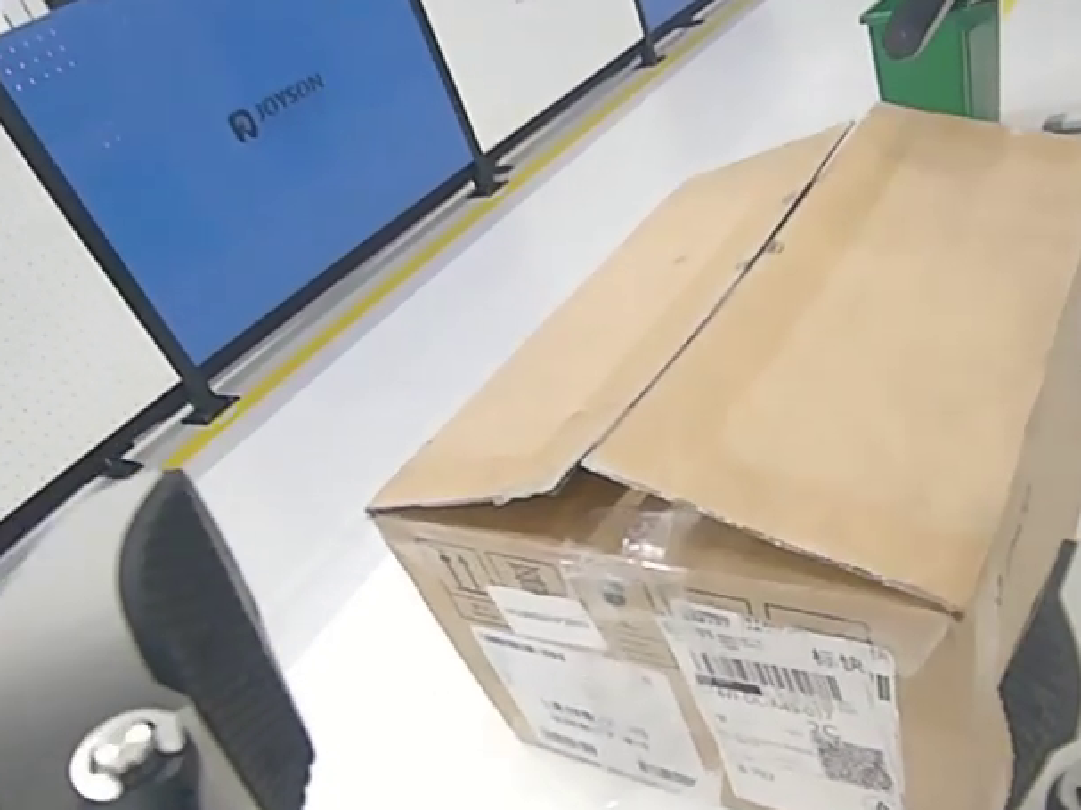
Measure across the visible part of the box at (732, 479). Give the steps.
True size ≈ 33.3 cm
Edge pixels: (655, 782), (821, 132)
Apparent size = √((821 - 655)² + (782 - 132)²) = 671 px
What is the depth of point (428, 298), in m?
2.663
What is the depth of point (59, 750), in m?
0.082
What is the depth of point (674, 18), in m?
4.086
